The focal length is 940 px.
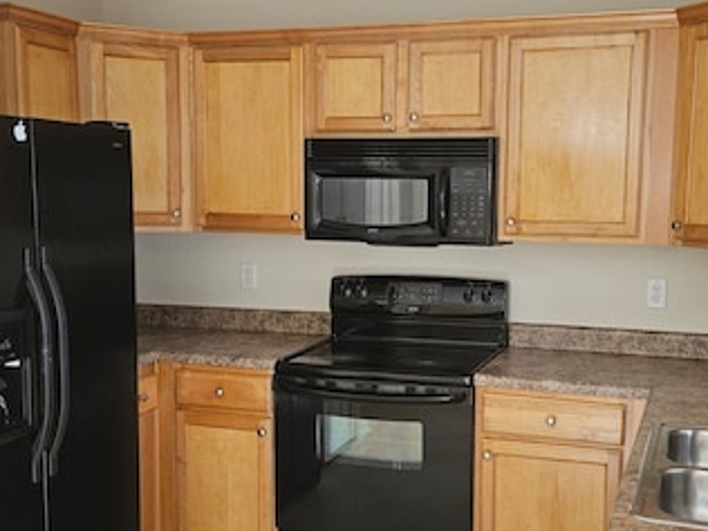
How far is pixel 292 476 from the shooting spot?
345cm

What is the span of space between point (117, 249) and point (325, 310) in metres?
1.19

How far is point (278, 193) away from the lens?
12.3ft

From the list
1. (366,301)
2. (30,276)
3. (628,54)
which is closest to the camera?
(30,276)

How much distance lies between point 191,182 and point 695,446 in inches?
87.9

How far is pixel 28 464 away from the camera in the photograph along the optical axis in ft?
8.79

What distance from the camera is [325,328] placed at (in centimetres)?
405

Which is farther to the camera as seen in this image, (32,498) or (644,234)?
(644,234)

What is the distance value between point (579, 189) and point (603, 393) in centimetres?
75

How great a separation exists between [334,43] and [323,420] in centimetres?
141

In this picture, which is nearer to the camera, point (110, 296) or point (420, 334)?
point (110, 296)

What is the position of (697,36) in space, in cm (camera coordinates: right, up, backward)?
(114, 75, -314)

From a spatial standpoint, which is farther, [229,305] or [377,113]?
[229,305]

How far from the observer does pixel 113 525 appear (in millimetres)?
3095

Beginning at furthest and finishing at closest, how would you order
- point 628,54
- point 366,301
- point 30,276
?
point 366,301 > point 628,54 > point 30,276

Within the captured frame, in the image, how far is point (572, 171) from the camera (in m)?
3.37

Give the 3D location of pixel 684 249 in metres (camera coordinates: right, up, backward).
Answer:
(1.24, 0.06, -3.51)

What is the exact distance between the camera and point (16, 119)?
104 inches

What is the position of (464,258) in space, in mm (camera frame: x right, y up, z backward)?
(453, 25, -3842)

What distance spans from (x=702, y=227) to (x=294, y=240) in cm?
170

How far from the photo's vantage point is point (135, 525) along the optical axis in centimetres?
324

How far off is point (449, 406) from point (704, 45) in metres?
1.47

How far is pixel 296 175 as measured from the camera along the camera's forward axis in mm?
3709
